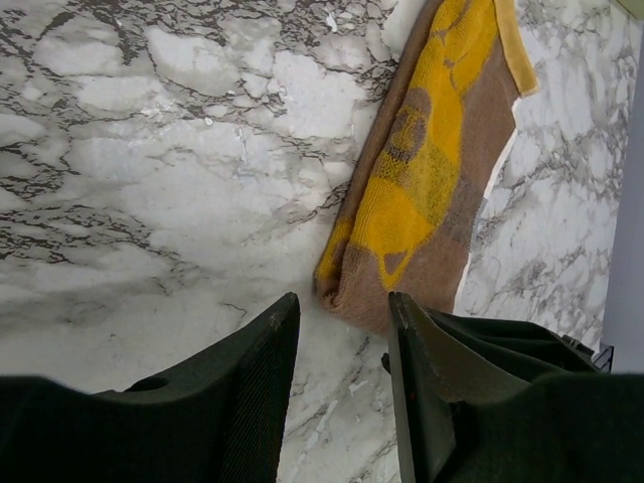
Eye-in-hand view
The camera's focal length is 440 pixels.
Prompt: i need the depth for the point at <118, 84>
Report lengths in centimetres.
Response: 17.3 centimetres.

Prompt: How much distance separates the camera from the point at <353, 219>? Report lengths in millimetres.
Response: I'd say 249 millimetres.

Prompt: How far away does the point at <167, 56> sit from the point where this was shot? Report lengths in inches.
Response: I'd estimate 7.2 inches.

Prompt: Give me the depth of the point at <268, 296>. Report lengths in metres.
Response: It's about 0.234 metres away.

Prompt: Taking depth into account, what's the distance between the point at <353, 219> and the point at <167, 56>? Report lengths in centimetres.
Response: Close to 12.2 centimetres.

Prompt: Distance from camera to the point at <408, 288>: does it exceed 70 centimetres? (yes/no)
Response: no

